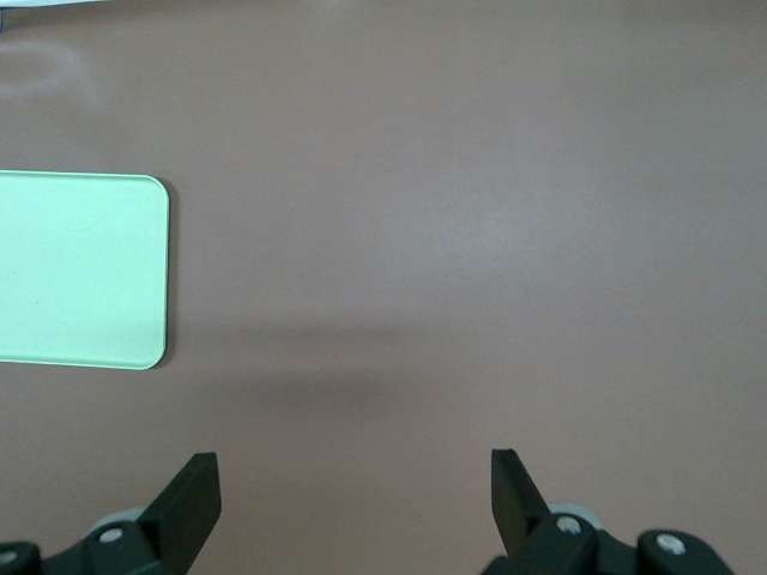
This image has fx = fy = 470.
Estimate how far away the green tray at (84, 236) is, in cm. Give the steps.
Actual size ≈ 26.4 cm
Opposite edges: (80, 364), (85, 174)
Size in the image = √((85 - 80)² + (364 - 174)²) = 190 px
Distance from the camera = focal length × actual size / size in the image = 470 × 26.4 / 190 = 65.3 cm
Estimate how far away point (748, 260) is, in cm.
58.4
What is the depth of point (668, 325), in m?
0.593
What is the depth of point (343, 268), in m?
0.618
